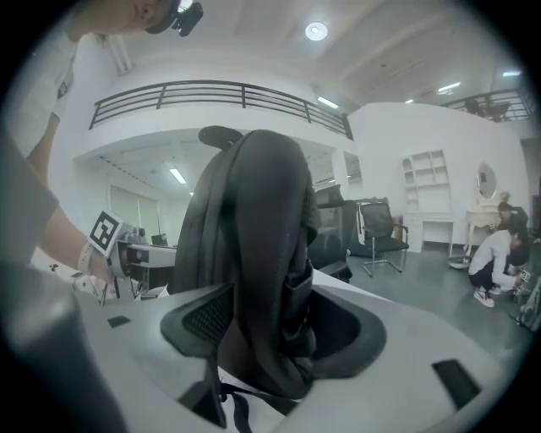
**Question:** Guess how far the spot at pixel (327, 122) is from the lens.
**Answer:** 2.534 m

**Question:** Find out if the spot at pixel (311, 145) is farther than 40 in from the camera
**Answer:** yes

